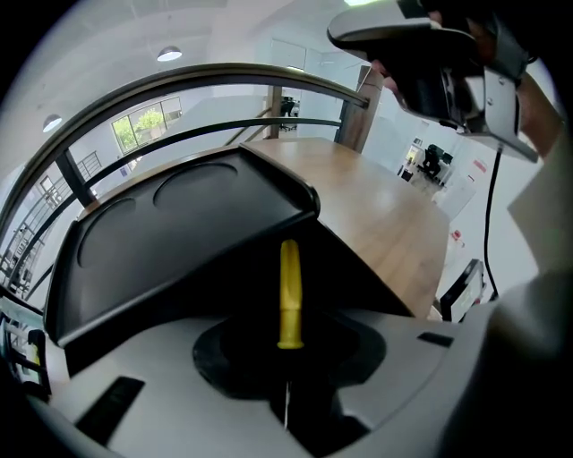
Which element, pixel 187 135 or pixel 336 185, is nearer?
pixel 336 185

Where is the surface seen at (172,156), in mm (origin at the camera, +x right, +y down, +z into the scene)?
(-1562, -1014, 1384)

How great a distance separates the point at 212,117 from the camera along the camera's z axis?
145.6 centimetres

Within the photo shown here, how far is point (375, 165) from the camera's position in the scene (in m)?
0.405

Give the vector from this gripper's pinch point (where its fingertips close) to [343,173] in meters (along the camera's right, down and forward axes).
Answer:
(0.137, -0.196, 0.204)

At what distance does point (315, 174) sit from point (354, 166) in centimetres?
16.4

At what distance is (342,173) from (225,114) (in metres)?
2.209

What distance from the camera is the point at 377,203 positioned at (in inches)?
9.72

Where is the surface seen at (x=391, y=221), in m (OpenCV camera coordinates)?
(0.198, -0.016, 0.216)

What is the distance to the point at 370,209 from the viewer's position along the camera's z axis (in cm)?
22.9

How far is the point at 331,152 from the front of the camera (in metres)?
0.422

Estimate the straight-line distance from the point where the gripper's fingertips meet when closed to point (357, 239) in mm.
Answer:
126

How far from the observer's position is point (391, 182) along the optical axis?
0.327 metres

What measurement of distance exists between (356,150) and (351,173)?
107.5 centimetres

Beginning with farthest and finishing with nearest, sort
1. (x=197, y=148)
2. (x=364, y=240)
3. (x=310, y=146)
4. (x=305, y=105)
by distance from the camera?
(x=305, y=105), (x=197, y=148), (x=310, y=146), (x=364, y=240)

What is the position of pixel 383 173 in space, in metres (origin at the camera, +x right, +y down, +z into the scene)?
(0.315, -0.181, 0.363)

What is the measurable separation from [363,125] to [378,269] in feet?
4.243

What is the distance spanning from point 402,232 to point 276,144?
443 mm

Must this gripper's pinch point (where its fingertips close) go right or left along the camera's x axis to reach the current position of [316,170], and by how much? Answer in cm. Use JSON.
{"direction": "right", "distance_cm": 6.6}

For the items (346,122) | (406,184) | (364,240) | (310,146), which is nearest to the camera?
(364,240)

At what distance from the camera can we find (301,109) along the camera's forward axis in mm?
2818

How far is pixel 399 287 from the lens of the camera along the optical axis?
0.135 meters

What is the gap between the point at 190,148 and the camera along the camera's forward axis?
4.932ft

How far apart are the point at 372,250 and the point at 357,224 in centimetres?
5.0

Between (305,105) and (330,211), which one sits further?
(305,105)

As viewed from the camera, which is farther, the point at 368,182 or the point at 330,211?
the point at 368,182
